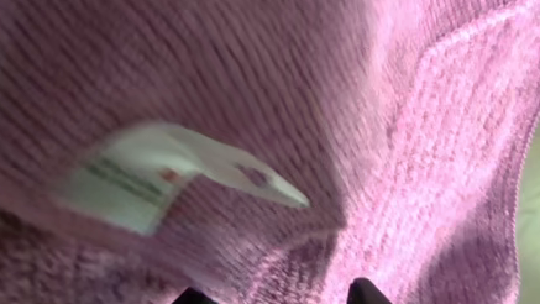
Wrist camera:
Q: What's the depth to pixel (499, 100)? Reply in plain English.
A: Depth: 17 cm.
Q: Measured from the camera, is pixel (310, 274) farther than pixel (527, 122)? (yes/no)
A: No
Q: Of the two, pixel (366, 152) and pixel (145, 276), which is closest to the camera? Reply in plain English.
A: Pixel (145, 276), by the look of it.
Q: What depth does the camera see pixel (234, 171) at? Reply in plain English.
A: 9 cm.
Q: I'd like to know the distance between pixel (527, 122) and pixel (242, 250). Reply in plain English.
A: About 17 cm.
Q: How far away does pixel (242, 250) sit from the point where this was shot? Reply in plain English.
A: Approximately 10 cm.
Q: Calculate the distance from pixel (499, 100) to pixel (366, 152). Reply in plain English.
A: roughly 9 cm
